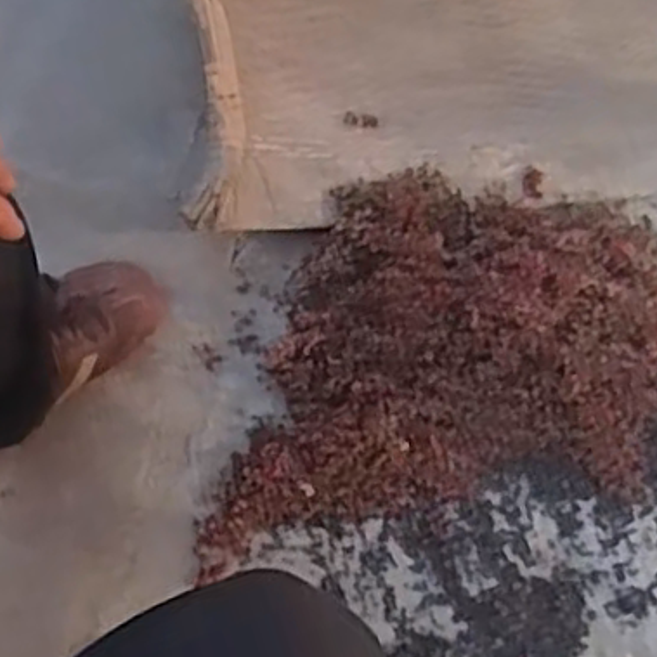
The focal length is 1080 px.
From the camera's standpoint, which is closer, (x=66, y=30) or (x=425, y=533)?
(x=425, y=533)

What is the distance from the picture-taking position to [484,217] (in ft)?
3.085

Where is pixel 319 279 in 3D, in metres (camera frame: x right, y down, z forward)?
(-0.009, -0.042, 0.926)

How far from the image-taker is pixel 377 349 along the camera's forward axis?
888 mm

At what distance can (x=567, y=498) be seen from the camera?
905 millimetres

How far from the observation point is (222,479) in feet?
2.833

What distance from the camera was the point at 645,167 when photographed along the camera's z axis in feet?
3.355

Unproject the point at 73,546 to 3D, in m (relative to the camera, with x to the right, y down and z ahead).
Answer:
(-0.202, 0.172, 0.842)

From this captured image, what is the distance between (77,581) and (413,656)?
0.266 meters

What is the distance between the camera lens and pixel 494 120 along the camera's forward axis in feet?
3.300

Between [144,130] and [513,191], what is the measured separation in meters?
0.341

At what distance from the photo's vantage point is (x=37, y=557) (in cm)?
83.5

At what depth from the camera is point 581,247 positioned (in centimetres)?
94.0

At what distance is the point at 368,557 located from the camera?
2.850 feet

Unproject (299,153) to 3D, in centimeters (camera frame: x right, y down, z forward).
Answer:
(-2.7, -15.2, 92.5)

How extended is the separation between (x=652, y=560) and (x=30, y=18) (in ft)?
2.340

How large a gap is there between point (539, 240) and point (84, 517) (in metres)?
0.440

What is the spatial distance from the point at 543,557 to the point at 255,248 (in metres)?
0.349

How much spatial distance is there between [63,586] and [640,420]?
1.615ft
